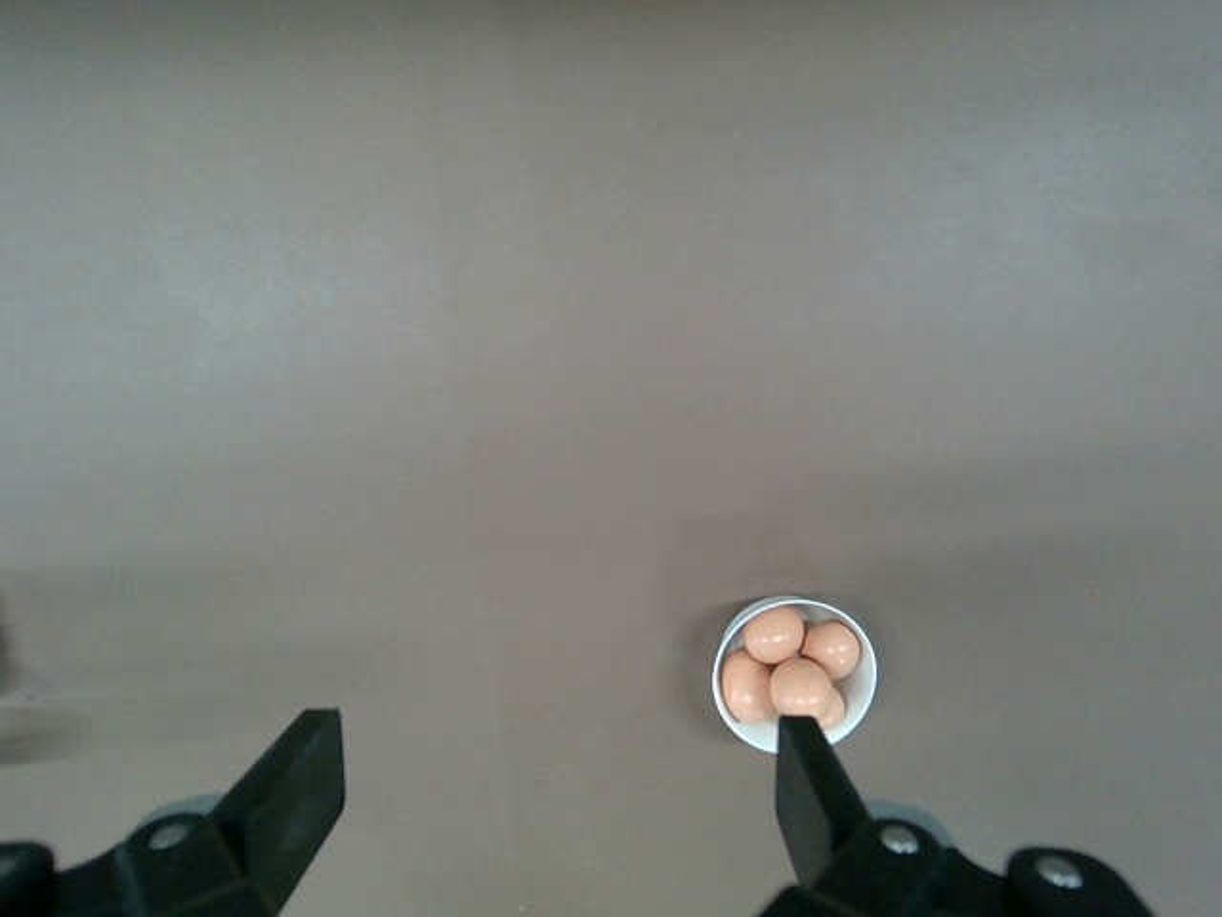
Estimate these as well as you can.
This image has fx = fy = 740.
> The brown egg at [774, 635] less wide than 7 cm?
yep
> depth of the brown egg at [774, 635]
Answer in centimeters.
52.0
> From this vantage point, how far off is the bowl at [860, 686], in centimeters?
53.8
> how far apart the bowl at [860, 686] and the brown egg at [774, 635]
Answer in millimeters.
81
